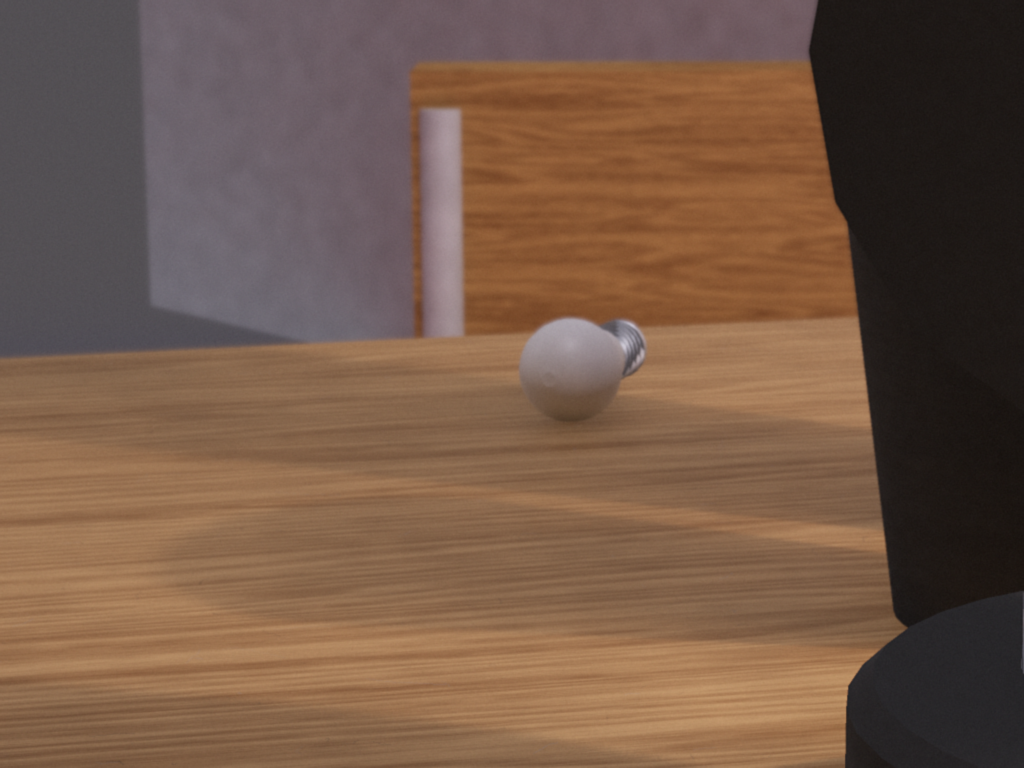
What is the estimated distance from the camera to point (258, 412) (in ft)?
2.523

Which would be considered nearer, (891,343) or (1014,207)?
(1014,207)

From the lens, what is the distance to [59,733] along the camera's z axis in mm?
502

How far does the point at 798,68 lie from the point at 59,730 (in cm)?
134.7

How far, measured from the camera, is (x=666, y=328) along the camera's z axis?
888 millimetres

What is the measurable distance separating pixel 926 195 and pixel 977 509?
0.171 meters

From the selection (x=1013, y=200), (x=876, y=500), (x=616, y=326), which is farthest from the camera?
(x=616, y=326)

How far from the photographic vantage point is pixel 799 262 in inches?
71.61

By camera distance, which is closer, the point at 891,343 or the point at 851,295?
the point at 891,343

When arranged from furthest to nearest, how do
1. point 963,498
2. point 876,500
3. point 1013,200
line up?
point 876,500 → point 963,498 → point 1013,200

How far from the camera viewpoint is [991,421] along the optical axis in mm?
528

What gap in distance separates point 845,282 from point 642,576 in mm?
1239

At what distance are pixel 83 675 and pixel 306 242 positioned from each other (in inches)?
187.39

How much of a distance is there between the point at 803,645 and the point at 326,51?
4.655 metres

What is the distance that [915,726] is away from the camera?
39.5 cm

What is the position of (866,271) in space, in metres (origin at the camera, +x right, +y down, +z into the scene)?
(0.071, -0.023, 0.544)

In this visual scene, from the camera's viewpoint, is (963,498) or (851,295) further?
(851,295)

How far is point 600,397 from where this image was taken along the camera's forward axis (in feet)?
2.437

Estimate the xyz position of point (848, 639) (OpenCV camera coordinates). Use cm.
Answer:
(6.9, 5.2, 55.4)

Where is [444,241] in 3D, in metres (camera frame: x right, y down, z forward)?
(-0.045, -0.096, 1.822)

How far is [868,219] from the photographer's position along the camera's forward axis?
1.259 ft

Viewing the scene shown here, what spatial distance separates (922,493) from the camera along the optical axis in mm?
544

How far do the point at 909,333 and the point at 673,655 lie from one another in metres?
0.080
